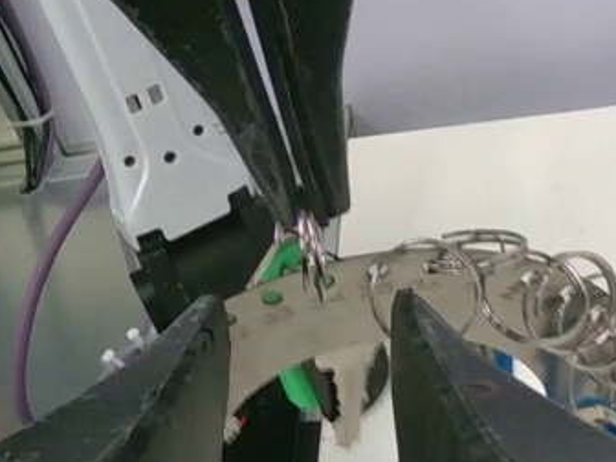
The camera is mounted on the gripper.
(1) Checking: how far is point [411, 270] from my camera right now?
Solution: Approx. 16.4 centimeters
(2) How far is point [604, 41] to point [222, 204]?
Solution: Approx. 41.7 centimeters
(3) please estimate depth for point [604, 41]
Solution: Approx. 66.1 centimeters
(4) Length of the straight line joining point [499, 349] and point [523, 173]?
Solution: Approx. 45.6 centimeters
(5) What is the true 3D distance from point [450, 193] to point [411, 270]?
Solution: Approx. 44.5 centimeters
